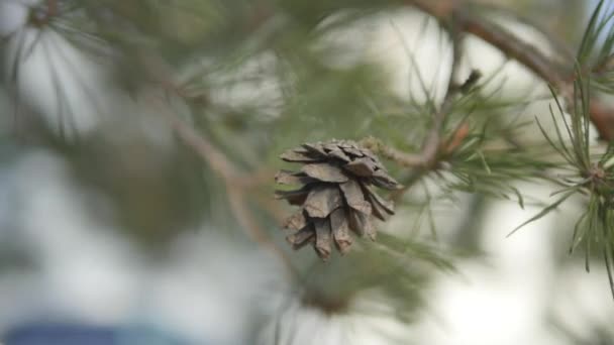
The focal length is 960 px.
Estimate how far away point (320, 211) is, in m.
0.323
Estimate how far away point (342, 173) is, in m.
0.330
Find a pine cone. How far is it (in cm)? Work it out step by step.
Position in the image: (333, 195)
Edge pixels: (313, 246), (355, 143)
Span in the image = √((355 - 313)² + (246 - 143)²) = 111 px
Physical span ≈ 3.8 cm
Distance from the camera = focal length · physical span / span in the image = 960 · 3.8 / 111 = 32.9 cm
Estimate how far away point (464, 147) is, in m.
0.391
